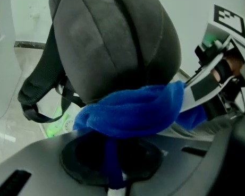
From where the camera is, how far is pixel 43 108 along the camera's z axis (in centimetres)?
38.0

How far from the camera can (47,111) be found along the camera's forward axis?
393mm

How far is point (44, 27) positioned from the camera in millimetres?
342

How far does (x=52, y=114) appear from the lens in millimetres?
403

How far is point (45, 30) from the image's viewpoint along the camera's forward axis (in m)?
0.373

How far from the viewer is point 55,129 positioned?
1.260 feet

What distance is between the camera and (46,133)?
347mm
